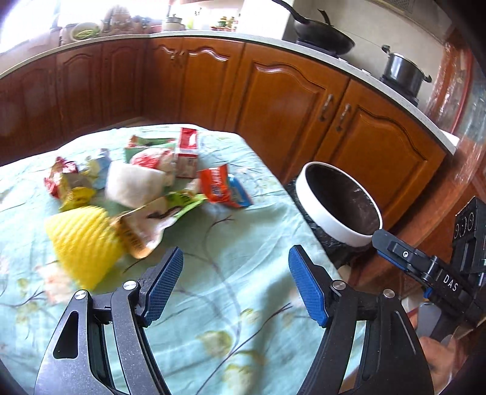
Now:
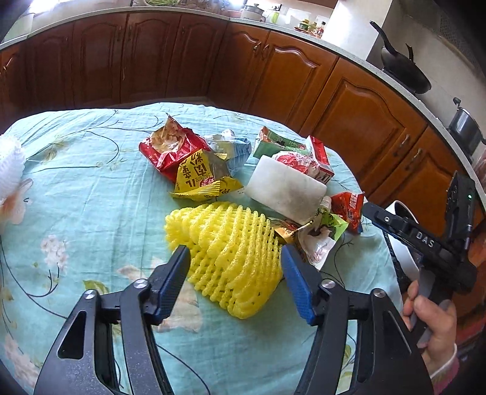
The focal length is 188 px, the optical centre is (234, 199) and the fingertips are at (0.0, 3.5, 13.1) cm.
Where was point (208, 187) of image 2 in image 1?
[68, 199]
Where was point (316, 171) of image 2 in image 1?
[169, 159]
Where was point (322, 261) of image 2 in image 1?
[158, 240]
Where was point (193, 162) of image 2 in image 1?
[62, 184]
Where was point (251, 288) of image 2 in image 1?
[80, 267]
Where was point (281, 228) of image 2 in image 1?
[115, 216]
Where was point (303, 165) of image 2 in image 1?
[154, 158]
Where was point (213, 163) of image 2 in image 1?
[75, 181]
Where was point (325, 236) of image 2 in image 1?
[169, 216]
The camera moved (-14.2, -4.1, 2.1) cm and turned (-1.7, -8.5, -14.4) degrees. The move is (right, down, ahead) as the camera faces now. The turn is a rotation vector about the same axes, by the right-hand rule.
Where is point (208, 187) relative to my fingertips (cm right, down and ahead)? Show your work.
In image 1: (68, 199)
Lens distortion: too large to triangulate
Estimated depth ≈ 16.3 cm
Right of the camera = (x − centre x) × depth ÷ focal length = (208 − 234) × 16.3 ÷ 188 = -2.3 cm
Down from the camera = (y − centre y) × depth ÷ focal length = (187 − 199) × 16.3 ÷ 188 = -1.0 cm
Offset = (right, down, depth) − fingertips = (-2.3, -1.0, 16.3) − (0.0, 3.5, 13.1) = (-2.3, -4.5, 3.2) cm
Between the fingers? no
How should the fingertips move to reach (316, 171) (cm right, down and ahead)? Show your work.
In image 1: (169, 159)
Lens distortion: too large to triangulate
Estimated depth ≈ 22.6 cm
Right of the camera ≈ 10.7 cm
Down from the camera ≈ -3.7 cm
Offset = (right, down, depth) − fingertips = (10.7, -3.7, 22.6) − (0.0, 3.5, 13.1) = (10.7, -7.2, 9.5) cm
Between the fingers? no
